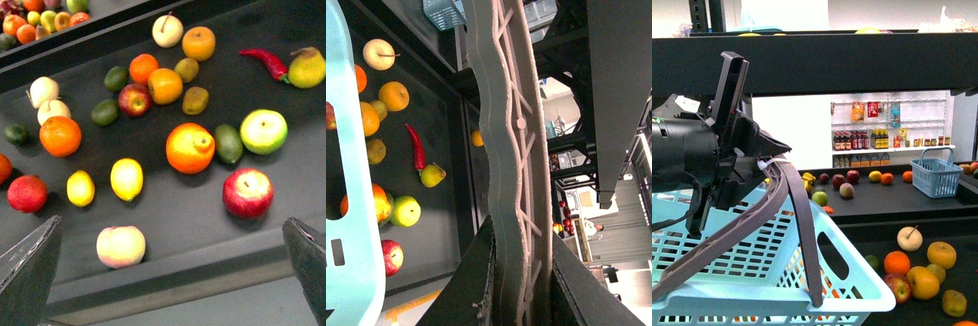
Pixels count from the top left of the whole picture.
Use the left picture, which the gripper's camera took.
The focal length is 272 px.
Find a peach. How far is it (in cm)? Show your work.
Location: (121, 245)
Edges: (96, 247), (145, 247)
Apparent span = 145 - 96 = 49 px
Real span ~ 8.2 cm
Depth = focal length * real span / apparent span = 272 * 8.2 / 49 = 45.5 cm
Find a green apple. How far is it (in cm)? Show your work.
Location: (264, 131)
Edges: (239, 132), (287, 132)
Apparent span = 287 - 239 = 48 px
Real span ~ 8.4 cm
Depth = focal length * real span / apparent span = 272 * 8.4 / 48 = 47.6 cm
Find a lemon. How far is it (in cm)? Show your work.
Location: (127, 178)
Edges: (126, 157), (126, 201)
Apparent span = 201 - 157 = 44 px
Real span ~ 8.8 cm
Depth = focal length * real span / apparent span = 272 * 8.8 / 44 = 54.4 cm
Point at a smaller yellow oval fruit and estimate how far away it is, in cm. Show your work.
Location: (80, 188)
Edges: (72, 174), (88, 205)
Apparent span = sqrt((88 - 72)**2 + (205 - 174)**2) = 35 px
Real span ~ 7.5 cm
Depth = focal length * real span / apparent span = 272 * 7.5 / 35 = 58.3 cm
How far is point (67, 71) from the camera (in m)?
0.879
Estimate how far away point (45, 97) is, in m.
0.756
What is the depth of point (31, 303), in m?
0.080
